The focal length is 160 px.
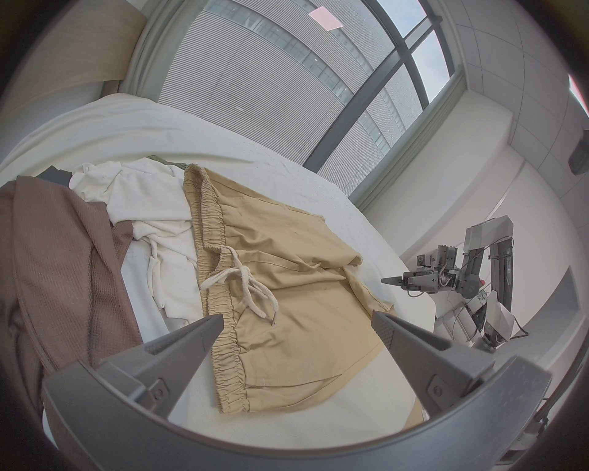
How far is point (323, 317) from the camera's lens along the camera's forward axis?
260 mm

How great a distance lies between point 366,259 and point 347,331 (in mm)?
361

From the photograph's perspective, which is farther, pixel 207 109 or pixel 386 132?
pixel 386 132

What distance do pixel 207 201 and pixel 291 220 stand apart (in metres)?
0.229

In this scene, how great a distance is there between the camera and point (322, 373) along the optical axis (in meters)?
0.176

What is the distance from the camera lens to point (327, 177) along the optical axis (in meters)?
1.595

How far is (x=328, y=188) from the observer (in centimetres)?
116.9

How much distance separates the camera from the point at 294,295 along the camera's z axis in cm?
25.8

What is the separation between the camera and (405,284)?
1.219ft

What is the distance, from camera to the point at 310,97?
102.5 centimetres

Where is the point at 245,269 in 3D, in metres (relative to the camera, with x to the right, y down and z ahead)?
(-0.055, 0.039, 0.177)

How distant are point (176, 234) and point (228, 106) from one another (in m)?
1.185

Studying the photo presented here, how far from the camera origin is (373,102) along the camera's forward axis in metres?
1.098

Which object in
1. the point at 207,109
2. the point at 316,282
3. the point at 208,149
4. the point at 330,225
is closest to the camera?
the point at 316,282

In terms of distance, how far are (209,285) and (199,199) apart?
12.2 cm

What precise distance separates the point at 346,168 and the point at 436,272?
1519 millimetres

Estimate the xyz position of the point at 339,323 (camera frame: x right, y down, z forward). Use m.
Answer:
(0.086, 0.166, 0.270)

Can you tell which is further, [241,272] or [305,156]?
[305,156]

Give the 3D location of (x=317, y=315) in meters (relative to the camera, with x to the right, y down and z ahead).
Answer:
(0.040, 0.138, 0.256)

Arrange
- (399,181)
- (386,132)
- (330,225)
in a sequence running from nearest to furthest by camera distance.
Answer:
(330,225) → (386,132) → (399,181)

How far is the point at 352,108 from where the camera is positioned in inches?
44.36

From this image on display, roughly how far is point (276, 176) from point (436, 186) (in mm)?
1994

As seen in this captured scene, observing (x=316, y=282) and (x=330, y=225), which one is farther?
(x=330, y=225)
